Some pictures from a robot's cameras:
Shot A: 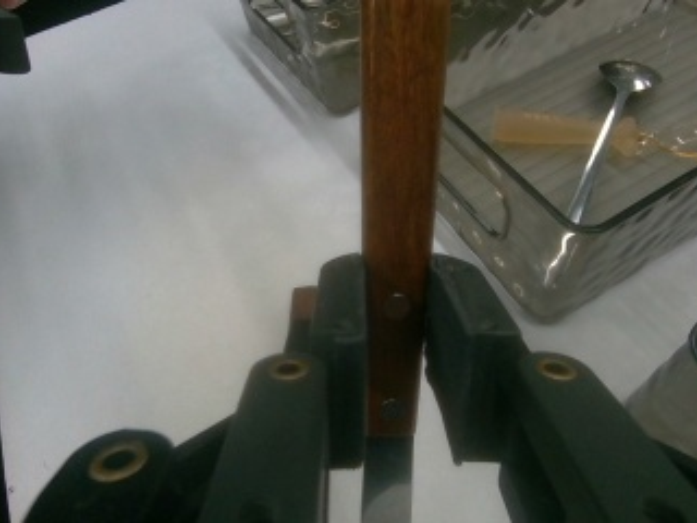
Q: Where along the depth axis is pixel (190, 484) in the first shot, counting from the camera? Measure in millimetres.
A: 61 mm.
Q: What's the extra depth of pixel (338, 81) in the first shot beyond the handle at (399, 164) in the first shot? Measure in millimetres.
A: 219 mm.
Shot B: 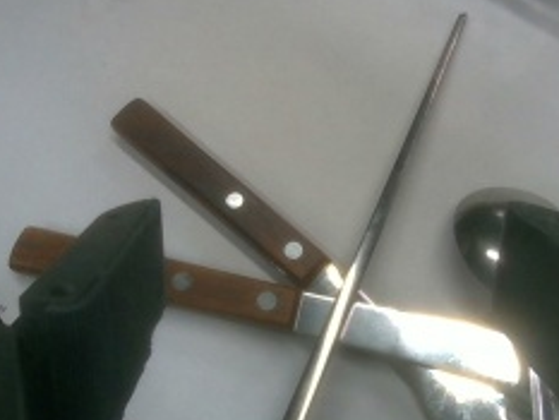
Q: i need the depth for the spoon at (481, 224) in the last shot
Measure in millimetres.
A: 165 mm.
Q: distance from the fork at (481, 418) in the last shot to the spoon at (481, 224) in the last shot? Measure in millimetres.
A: 57 mm.
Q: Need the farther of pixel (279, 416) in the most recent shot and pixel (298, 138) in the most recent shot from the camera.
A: Pixel (298, 138) in the most recent shot.
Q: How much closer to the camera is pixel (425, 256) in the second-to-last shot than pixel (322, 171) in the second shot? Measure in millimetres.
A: 100 mm.
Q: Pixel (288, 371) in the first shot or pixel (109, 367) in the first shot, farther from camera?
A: Pixel (109, 367) in the first shot.
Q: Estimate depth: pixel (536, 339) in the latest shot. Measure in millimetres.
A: 87 mm.
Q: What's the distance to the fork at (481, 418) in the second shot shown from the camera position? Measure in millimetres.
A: 146 mm.
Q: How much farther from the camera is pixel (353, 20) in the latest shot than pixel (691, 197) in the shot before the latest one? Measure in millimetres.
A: 40 mm.
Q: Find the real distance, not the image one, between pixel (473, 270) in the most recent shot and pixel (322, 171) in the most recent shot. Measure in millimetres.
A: 62 mm.
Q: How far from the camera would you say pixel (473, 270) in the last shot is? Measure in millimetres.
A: 155 mm.
